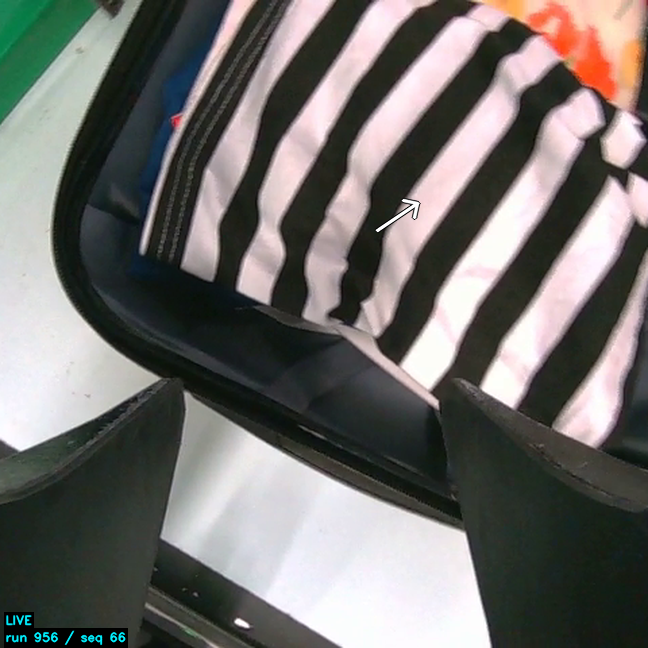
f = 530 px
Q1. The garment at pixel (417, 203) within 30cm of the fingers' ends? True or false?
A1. true

